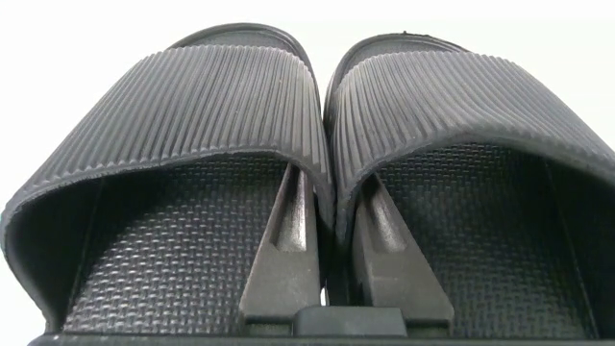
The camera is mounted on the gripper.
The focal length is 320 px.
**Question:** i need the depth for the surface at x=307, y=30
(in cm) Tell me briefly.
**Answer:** Somewhere near 28.1cm.

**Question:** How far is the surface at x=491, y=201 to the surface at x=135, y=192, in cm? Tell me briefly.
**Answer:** Approximately 11.8cm.

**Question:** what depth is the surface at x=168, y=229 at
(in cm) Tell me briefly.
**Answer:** Approximately 9.9cm.

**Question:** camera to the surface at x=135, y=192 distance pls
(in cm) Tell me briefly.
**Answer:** 10.3cm from the camera.

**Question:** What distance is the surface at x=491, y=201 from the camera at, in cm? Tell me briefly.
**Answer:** Roughly 10.4cm from the viewpoint.

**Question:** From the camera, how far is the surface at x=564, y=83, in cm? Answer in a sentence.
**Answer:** It's about 24.5cm away.

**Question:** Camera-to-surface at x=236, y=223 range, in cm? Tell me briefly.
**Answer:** 10.0cm from the camera.

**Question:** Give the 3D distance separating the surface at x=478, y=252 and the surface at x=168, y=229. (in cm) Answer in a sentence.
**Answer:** The distance is about 9.7cm.

